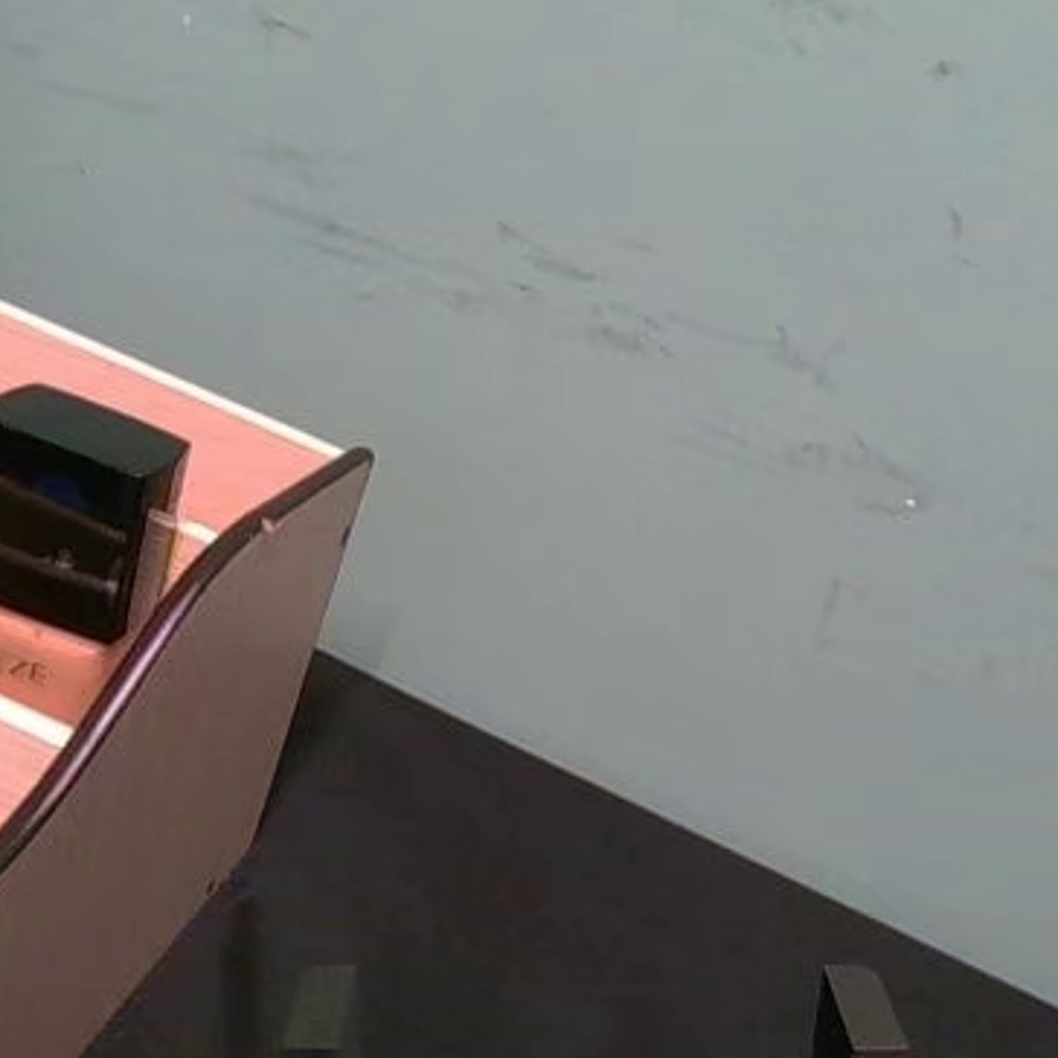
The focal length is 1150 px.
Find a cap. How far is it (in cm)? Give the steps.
Position in the image: (68, 478)
Opposite edges: (47, 622), (86, 399)
Apparent size = √((86 - 47)² + (622 - 399)²) = 226 px
Actual size ≈ 4.7 cm
Distance from the camera = focal length · actual size / apparent size = 1150 · 4.7 / 226 = 23.9 cm
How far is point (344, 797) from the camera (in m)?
0.397
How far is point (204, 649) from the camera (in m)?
0.238
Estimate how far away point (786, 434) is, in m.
0.416
